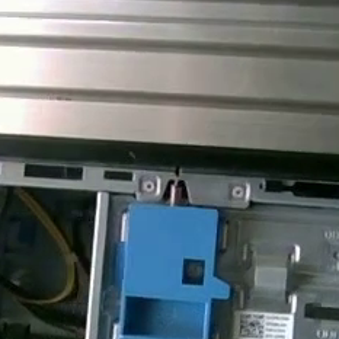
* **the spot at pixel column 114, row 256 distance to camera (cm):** 25.3
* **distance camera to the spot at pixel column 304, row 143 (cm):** 41.9
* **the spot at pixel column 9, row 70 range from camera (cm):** 45.3
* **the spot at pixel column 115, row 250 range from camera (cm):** 25.4
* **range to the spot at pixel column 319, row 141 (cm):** 41.8
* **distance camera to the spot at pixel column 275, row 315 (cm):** 24.2
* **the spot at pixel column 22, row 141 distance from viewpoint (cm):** 25.7
